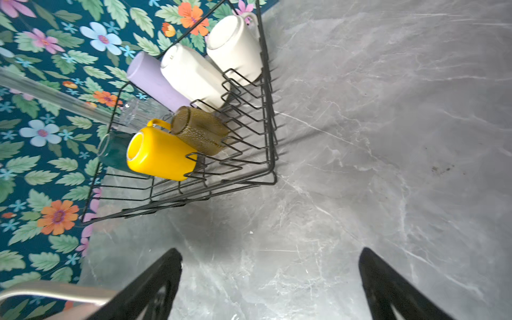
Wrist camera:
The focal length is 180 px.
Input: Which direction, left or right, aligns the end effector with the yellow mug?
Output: Left
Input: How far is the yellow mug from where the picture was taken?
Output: 310 mm
